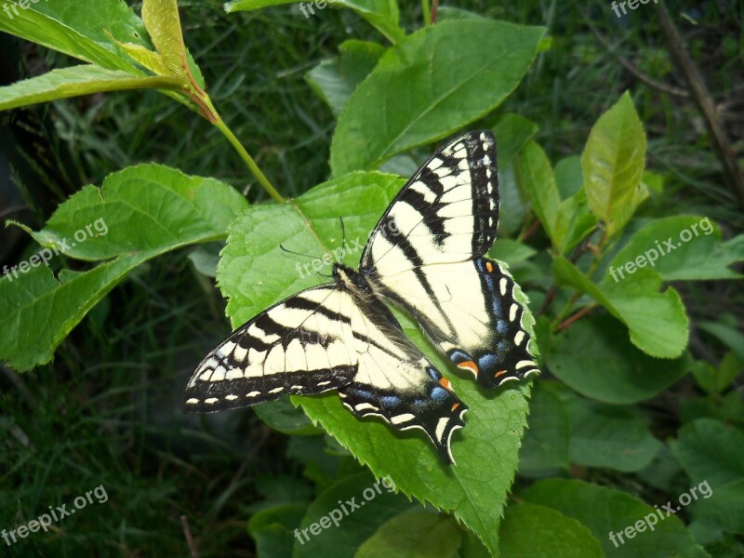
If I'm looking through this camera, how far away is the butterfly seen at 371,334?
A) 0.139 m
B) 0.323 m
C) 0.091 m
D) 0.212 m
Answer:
D)
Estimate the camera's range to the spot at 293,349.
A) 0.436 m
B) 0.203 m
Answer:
B)
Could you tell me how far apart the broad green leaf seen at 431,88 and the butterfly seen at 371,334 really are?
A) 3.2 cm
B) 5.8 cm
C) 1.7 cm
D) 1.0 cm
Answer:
B)
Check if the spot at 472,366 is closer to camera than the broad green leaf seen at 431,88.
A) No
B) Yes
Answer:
B)
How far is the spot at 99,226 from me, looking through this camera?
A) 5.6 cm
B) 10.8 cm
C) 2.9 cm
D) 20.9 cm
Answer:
D)
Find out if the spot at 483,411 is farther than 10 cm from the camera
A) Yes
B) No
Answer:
A)
